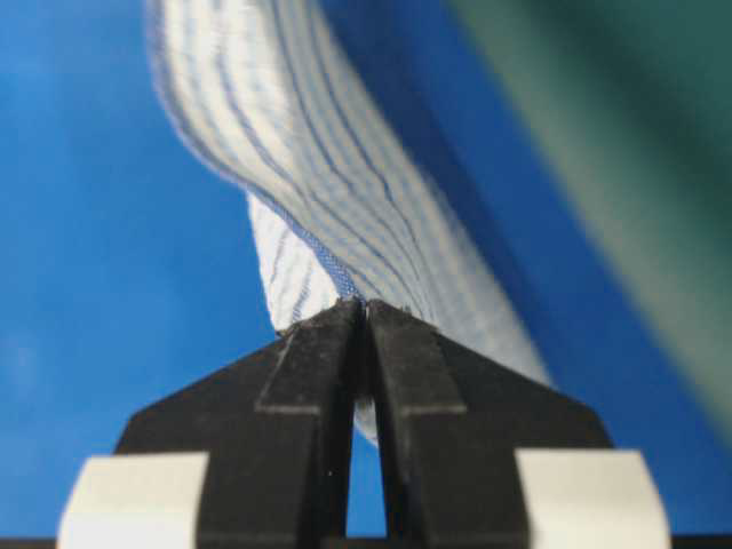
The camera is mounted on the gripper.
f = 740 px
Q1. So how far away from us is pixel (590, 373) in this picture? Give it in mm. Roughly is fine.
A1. The picture puts pixel (590, 373) at a depth of 407 millimeters.

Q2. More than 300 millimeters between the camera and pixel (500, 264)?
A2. Yes.

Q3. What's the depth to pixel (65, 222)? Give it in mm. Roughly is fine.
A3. The depth of pixel (65, 222) is 426 millimeters.

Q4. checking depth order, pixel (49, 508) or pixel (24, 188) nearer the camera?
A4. Of pixel (49, 508) and pixel (24, 188), the lower depth value goes to pixel (49, 508).

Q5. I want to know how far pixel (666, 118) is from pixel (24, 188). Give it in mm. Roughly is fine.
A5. Going straight from pixel (666, 118) to pixel (24, 188) covers 369 millimeters.

